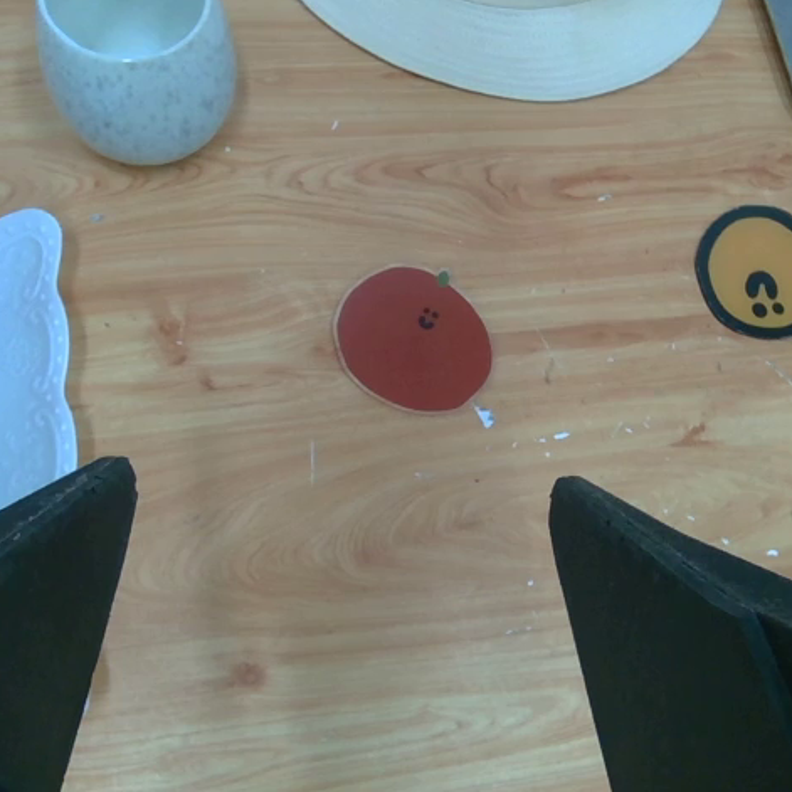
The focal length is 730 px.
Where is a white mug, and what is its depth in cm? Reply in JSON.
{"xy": [135, 39], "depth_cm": 36.9}
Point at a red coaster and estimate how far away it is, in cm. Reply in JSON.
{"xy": [412, 337], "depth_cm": 38.9}
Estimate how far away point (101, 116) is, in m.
0.346
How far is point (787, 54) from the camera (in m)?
0.468
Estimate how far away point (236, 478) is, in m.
0.356
